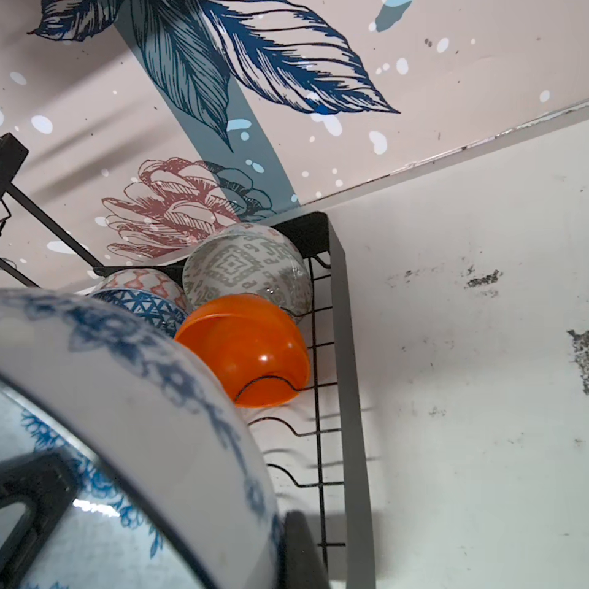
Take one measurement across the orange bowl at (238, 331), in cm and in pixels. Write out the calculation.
Physical size ≈ 11.0 cm
Edge pixels: (208, 302), (296, 396)
Size in pixels = √((296 - 208)² + (396 - 302)²) = 129 px
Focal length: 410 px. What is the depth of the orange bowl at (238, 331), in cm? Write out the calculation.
Depth = focal length × physical size / size in pixels = 410 × 11.0 / 129 = 35.0 cm
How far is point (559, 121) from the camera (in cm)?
40.4
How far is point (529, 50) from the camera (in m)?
0.389
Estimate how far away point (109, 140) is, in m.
0.501
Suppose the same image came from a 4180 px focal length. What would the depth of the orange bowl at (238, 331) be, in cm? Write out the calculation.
Depth = focal length × physical size / size in pixels = 4180 × 11.0 / 129 = 356.4 cm
